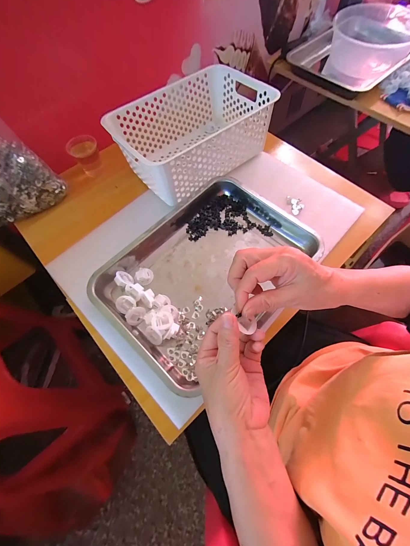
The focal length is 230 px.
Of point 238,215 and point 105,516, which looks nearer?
point 238,215

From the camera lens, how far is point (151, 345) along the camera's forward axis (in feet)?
1.282

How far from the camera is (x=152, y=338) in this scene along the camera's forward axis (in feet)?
1.291

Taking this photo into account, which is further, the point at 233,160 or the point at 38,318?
the point at 38,318

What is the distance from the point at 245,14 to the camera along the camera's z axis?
623mm

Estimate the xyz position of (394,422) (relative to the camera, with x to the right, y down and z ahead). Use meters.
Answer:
(0.159, 0.126, 0.187)

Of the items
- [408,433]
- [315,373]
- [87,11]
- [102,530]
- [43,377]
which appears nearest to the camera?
[408,433]

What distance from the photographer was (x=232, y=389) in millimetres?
226

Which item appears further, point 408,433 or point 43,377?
point 43,377

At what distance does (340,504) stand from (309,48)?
1.020 meters

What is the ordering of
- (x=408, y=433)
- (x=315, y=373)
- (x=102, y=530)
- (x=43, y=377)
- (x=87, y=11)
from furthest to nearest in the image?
(x=43, y=377) → (x=102, y=530) → (x=87, y=11) → (x=315, y=373) → (x=408, y=433)

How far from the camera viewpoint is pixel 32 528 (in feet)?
2.226

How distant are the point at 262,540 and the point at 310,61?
3.475 feet

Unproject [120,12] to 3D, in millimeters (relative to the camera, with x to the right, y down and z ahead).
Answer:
(-166, -513, 485)

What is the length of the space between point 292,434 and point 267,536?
11.5 cm

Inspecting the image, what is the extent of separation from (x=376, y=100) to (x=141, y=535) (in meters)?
1.473

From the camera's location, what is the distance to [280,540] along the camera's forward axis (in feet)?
0.619

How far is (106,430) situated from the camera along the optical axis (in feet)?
2.472

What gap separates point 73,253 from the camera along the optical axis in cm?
45.3

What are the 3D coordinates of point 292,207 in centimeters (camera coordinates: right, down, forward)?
(18.8, -14.0, 50.1)

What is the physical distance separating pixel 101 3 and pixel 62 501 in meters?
1.244

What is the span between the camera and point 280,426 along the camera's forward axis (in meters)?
0.318

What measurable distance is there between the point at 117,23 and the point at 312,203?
0.539m
